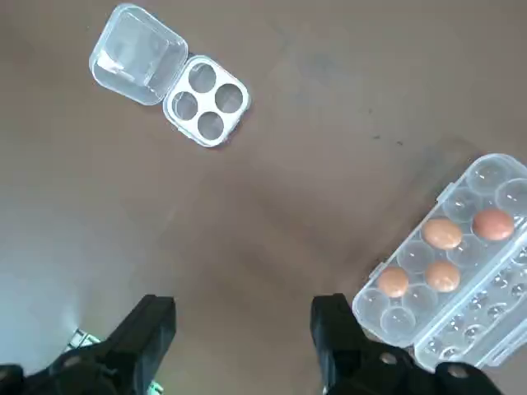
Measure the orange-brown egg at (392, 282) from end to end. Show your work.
Physical span ≈ 4.2 cm
Opposite edges: (384, 293), (403, 270)
Span in the image = √((403 − 384)² + (293 − 270)²) = 30 px
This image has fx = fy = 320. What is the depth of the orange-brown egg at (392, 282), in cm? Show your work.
Distance from the camera = focal length × physical span ÷ span in the image = 320 × 4.2 ÷ 30 = 44.8 cm
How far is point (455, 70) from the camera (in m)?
0.422
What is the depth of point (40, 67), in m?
0.499
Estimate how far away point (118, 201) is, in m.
0.526
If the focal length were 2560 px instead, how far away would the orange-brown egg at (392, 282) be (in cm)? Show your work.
Distance from the camera = focal length × physical span ÷ span in the image = 2560 × 4.2 ÷ 30 = 358.4 cm
